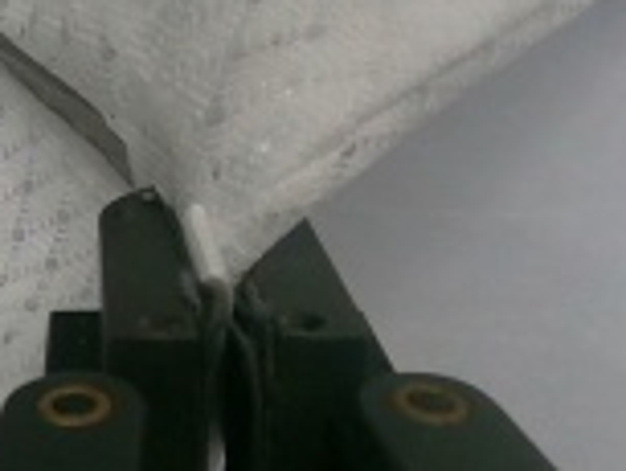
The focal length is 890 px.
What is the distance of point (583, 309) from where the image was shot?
14.5 cm

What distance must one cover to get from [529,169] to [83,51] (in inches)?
2.89

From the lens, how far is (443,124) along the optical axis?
0.154m

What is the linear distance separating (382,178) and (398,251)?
1.3cm

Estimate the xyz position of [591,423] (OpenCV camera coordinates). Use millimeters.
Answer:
(38, 27, 138)

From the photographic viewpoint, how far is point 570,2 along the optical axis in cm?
14.7

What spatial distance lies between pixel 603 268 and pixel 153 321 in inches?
3.53

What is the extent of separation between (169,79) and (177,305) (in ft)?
0.154

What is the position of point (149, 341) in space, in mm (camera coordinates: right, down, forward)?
(-14, 9, 75)

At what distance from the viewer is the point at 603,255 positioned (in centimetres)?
14.8

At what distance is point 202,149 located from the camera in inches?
4.11

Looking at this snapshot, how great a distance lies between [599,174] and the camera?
0.502ft

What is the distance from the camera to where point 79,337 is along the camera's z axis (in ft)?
0.275

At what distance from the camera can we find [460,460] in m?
0.068

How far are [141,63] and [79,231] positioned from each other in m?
0.026

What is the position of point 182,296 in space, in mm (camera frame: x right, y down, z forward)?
(-12, 6, 82)

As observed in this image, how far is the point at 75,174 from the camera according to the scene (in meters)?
0.133

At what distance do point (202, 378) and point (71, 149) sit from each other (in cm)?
7.0
